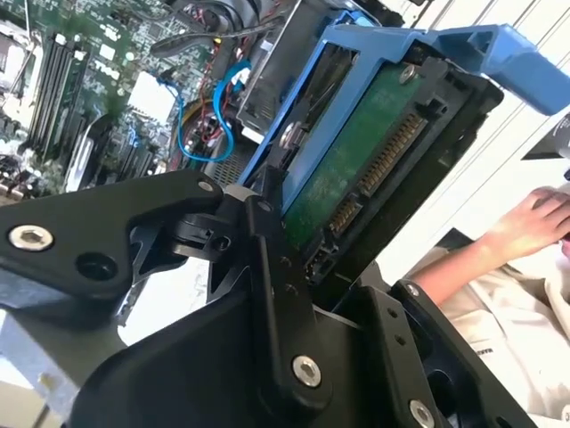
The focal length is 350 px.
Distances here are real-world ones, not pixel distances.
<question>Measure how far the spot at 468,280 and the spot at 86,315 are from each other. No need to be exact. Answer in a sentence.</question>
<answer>I'd say 29 inches.</answer>
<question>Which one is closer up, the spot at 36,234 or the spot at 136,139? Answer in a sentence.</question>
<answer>The spot at 36,234 is in front.</answer>
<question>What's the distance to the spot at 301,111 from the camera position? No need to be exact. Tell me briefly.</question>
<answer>Depth: 7 inches.</answer>
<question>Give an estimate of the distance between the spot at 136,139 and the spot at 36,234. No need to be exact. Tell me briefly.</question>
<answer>~15 inches</answer>
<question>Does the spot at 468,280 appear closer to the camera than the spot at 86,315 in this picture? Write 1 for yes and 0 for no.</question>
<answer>0</answer>
